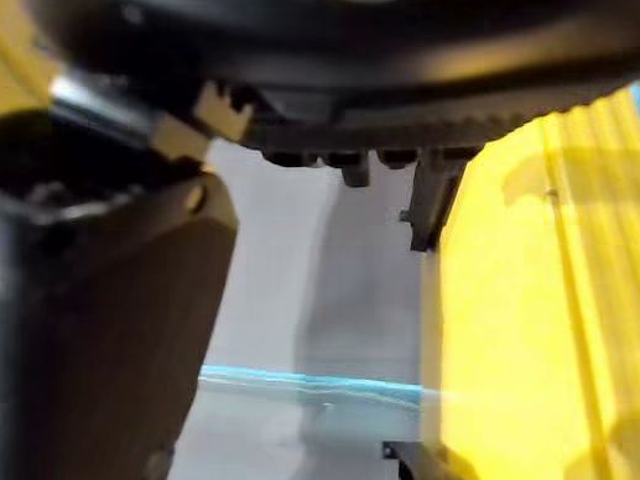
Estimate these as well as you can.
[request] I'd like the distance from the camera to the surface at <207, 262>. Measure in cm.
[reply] Looks like 7.3 cm.
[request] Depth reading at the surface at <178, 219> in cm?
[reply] The surface at <178, 219> sits about 6.3 cm away.
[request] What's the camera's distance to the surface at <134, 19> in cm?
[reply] The camera is 5.2 cm from the surface at <134, 19>.
